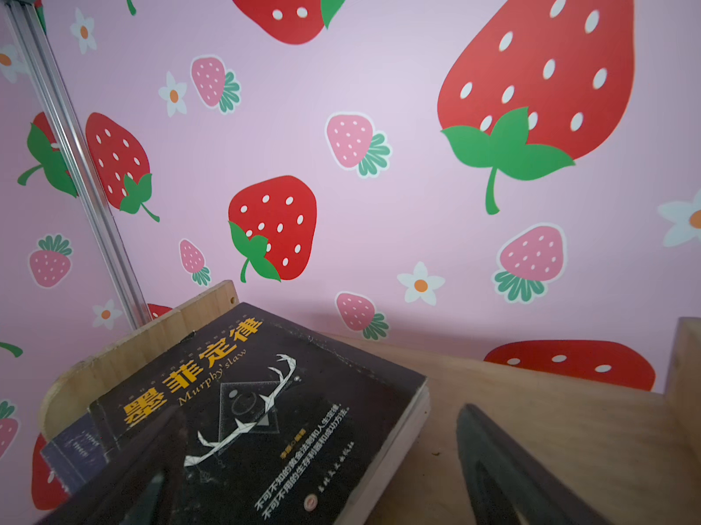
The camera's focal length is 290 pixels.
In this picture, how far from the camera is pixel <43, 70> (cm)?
~49 cm

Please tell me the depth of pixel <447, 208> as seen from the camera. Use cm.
~39 cm

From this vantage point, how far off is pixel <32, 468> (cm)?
~49 cm

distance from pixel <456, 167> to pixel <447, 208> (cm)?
~5 cm

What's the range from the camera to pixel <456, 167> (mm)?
~371 mm

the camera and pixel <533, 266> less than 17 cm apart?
no

